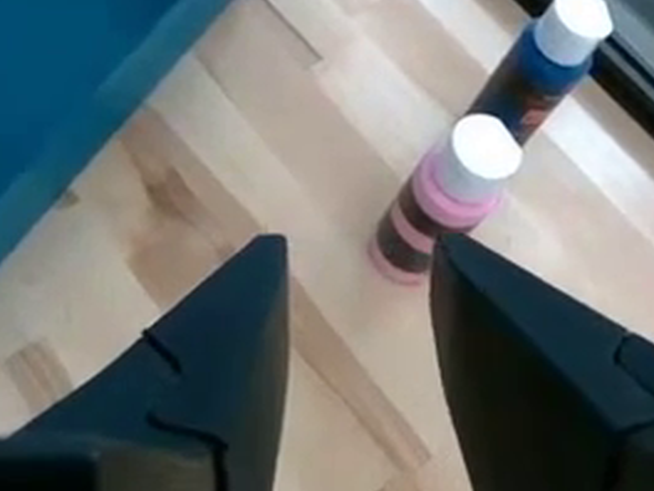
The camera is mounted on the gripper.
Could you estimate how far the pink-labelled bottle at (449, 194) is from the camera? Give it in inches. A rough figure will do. approx. 12 inches
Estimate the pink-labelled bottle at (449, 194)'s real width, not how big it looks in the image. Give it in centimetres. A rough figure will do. approx. 3 centimetres
